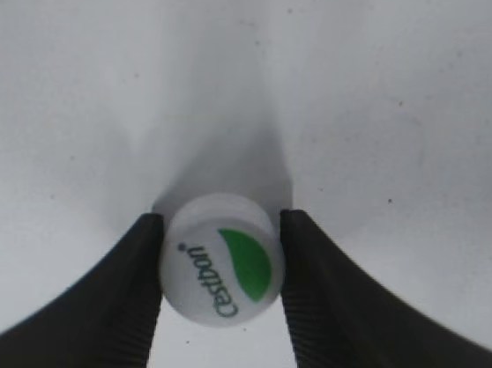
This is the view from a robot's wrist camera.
true width of the cap (cm) = 3.0
camera range to the cap (cm) = 10.4
